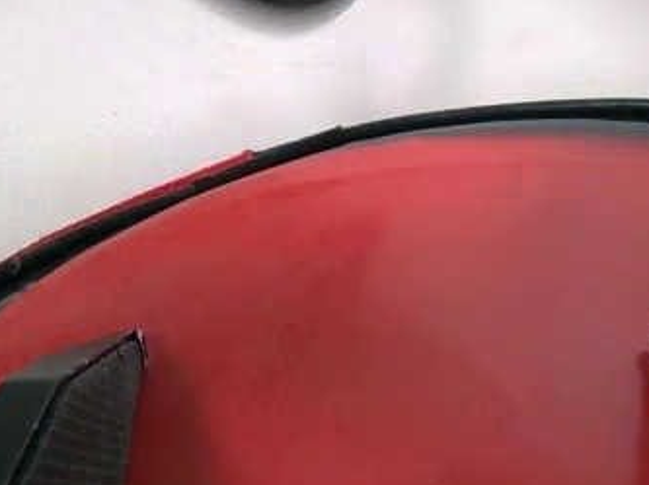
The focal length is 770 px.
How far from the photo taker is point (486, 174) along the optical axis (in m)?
0.118

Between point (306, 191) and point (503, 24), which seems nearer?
point (306, 191)

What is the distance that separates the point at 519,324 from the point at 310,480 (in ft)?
0.117

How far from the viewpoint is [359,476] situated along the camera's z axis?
91 millimetres

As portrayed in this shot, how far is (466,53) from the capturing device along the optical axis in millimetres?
175

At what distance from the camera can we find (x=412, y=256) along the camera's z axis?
110mm

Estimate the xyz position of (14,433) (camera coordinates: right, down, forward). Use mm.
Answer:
(-28, 17, 69)

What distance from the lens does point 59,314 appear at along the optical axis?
0.338 ft

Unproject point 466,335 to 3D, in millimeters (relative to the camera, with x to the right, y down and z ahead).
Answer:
(19, 13, 103)

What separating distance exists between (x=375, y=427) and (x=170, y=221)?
4.3 cm

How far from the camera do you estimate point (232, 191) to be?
116 mm

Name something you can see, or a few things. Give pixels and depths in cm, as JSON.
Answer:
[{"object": "table tennis paddle", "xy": [453, 411], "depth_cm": 9.7}]

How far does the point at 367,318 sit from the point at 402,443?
0.061 ft

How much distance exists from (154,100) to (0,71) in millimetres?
38

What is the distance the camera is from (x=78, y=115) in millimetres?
167

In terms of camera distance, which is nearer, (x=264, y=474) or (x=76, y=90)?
(x=264, y=474)

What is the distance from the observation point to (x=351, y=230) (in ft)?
0.366
